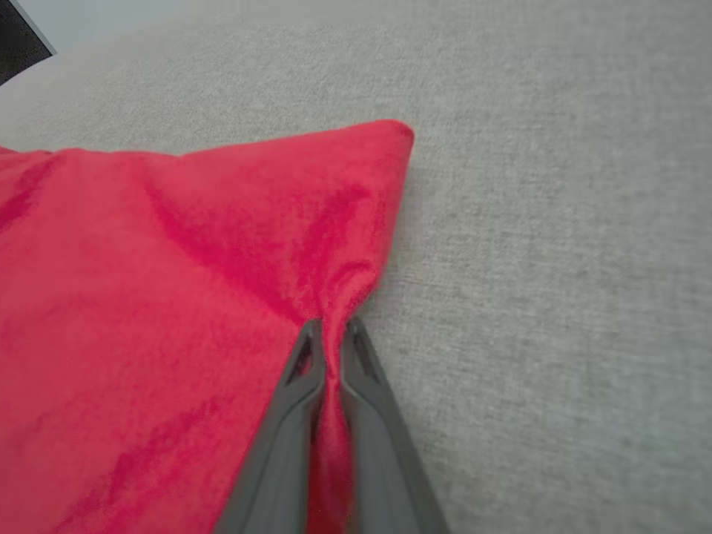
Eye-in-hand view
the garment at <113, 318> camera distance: 107 mm
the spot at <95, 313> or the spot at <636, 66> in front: the spot at <95, 313>
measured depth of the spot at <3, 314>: 114 mm
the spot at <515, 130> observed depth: 138 mm
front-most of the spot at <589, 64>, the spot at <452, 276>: the spot at <452, 276>
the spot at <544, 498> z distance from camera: 76 mm
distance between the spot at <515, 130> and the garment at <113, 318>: 150 mm
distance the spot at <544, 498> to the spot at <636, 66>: 156 mm
